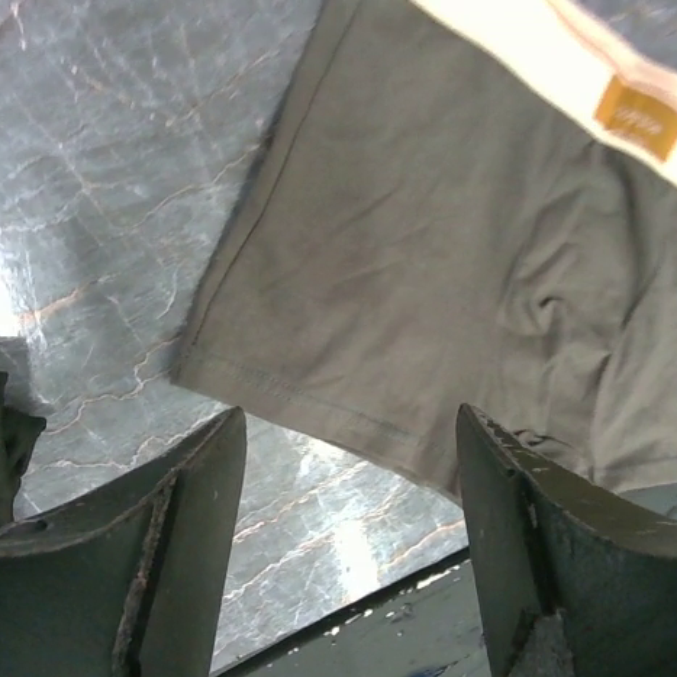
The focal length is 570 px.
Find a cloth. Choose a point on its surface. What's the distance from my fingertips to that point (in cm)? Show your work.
Where the fingertips would meet: at (349, 421), depth ≈ 14.9 cm
Cloth: at (500, 216), depth ≈ 26.9 cm
Forward = object depth - fingertip depth = 26.9 - 14.9 = 12.0 cm
Right of the fingertips ≈ 7.0 cm
Down from the fingertips ≈ -8.2 cm
Straight-line distance = √(forward² + right² + down²) = √(12.0² + 7.0² + (-8.2)²) = 16.1 cm
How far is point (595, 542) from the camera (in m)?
0.065
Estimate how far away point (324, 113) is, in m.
0.223
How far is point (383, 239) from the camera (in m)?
0.247
